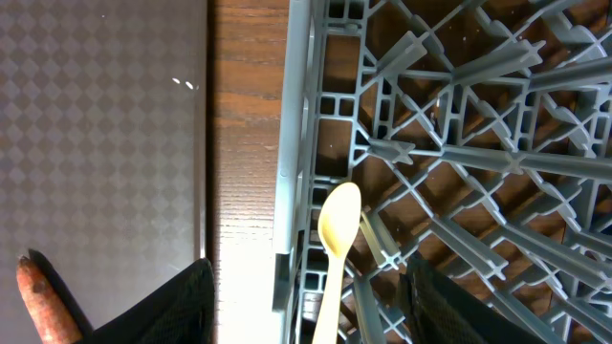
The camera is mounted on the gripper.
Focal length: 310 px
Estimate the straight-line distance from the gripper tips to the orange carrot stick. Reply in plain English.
approx 27.4 centimeters
